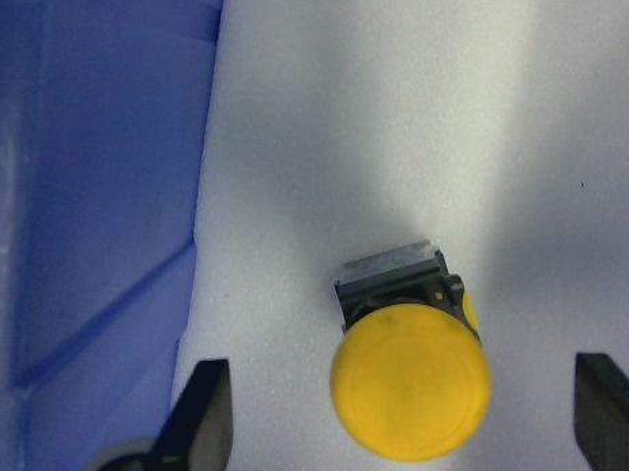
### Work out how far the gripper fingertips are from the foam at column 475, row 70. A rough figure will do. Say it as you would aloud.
Ten centimetres

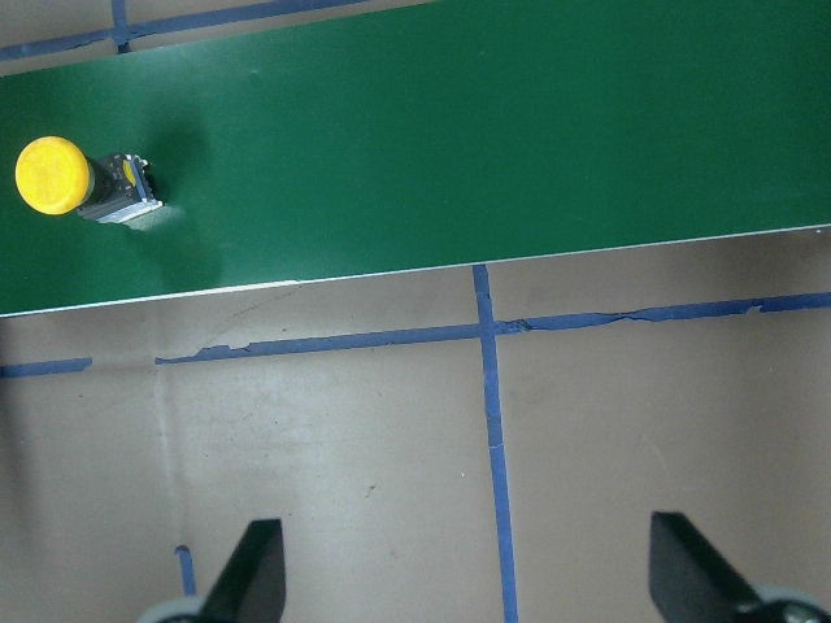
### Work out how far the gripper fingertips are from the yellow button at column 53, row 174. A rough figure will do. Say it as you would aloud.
Twenty-seven centimetres

